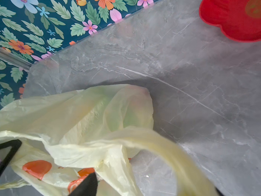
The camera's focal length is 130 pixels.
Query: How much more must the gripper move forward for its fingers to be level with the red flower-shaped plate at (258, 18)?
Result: 25.6 cm
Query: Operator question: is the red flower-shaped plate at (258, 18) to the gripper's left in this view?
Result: no
